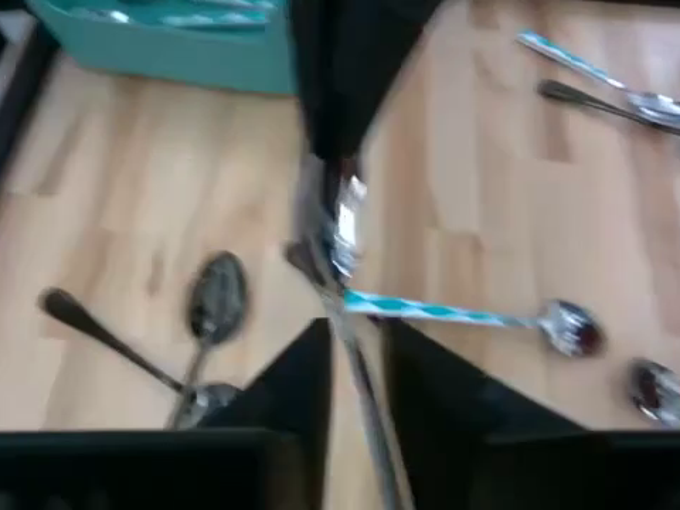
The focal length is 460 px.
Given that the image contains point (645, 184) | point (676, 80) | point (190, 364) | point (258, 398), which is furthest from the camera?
point (676, 80)

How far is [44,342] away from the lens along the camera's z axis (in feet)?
1.045

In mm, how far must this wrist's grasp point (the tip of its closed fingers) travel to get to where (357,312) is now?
225

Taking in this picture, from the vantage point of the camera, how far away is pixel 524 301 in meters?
0.364

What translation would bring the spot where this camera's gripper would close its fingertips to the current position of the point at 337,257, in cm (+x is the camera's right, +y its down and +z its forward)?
(-0.5, -2.0, 0.7)

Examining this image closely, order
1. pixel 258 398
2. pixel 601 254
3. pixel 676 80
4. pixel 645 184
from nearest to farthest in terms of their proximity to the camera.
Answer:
pixel 258 398 → pixel 601 254 → pixel 645 184 → pixel 676 80

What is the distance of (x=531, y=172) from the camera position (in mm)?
413

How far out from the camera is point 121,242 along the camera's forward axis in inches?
13.93

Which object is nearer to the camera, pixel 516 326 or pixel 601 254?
pixel 516 326

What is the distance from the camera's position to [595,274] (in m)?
0.379

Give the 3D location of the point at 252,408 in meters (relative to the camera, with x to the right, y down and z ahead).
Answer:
(-0.012, 0.021, 0.063)

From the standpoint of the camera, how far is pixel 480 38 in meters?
0.471

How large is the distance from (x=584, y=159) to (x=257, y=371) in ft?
1.116

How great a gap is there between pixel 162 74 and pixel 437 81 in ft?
0.838

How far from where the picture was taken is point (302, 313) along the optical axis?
1.130 ft

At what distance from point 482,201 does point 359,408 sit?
0.201m

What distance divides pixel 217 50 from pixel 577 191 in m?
0.326

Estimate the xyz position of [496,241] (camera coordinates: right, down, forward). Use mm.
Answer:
(127, -11, 383)

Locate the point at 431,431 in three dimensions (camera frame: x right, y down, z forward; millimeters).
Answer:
(14, 28, 73)

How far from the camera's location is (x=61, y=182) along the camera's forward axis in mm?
370

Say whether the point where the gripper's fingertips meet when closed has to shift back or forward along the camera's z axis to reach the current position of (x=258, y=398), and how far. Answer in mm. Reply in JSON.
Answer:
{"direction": "back", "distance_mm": 44}

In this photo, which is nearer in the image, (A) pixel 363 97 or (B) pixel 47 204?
(A) pixel 363 97

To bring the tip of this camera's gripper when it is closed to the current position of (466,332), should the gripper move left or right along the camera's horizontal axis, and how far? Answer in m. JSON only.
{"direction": "right", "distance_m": 0.091}

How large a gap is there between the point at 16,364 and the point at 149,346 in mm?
94

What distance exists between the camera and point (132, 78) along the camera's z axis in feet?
1.368

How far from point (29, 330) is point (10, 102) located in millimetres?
208

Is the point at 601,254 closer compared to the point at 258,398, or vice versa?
the point at 258,398
